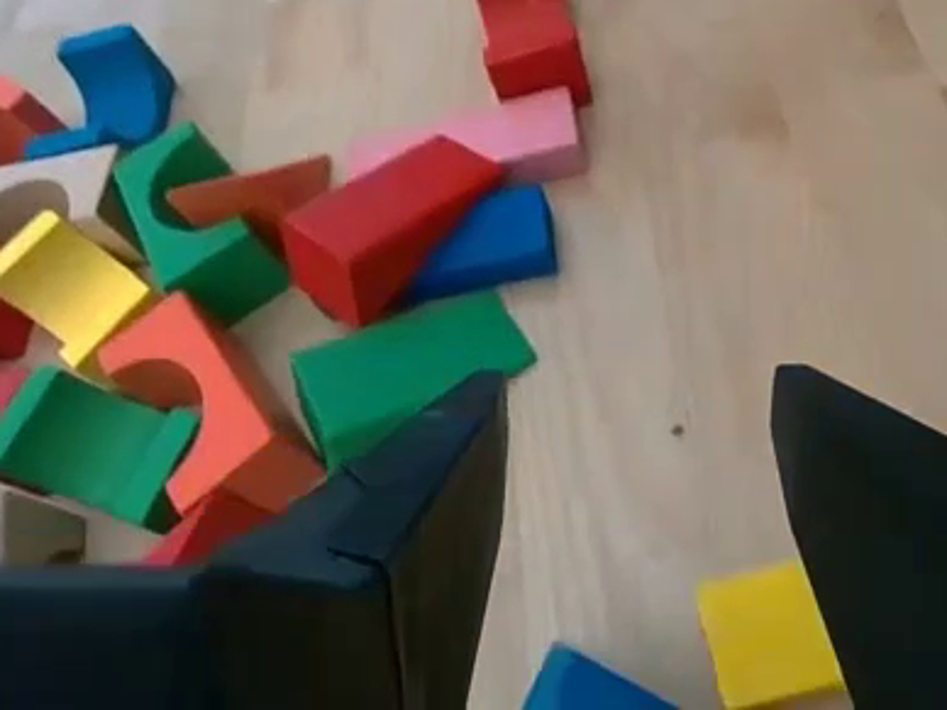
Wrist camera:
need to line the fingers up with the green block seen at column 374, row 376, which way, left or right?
Left.

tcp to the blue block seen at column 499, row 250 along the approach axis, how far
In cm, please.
11.9 centimetres.

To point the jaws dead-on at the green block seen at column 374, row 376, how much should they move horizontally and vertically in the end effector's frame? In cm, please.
6.1 centimetres to the left, then 4.0 centimetres down.

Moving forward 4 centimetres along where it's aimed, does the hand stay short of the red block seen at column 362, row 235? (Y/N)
Y.

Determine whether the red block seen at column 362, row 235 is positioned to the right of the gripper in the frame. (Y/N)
N.

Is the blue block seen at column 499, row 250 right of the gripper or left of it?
Left.

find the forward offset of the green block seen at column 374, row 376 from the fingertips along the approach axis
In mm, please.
89 millimetres.

